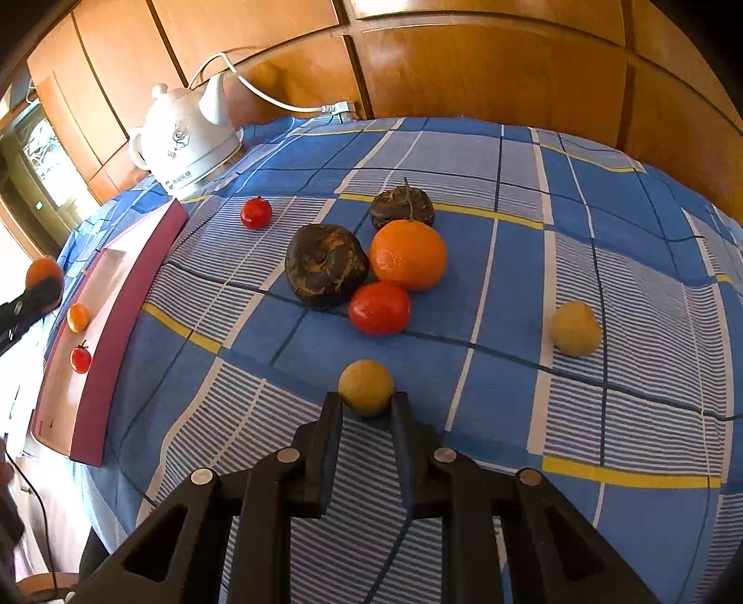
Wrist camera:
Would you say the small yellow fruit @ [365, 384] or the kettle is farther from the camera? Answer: kettle
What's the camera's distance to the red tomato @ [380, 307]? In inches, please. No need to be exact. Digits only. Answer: 5
